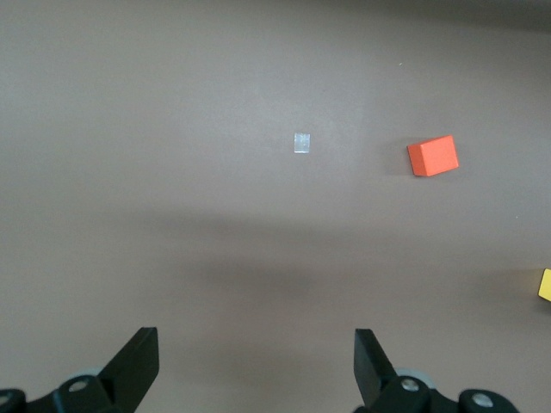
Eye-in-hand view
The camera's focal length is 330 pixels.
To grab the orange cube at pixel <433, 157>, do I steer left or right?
Right.
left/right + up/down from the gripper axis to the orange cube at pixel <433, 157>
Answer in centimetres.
23.7 centimetres right and 11.1 centimetres up.
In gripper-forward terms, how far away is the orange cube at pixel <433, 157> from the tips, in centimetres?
33.3 centimetres.
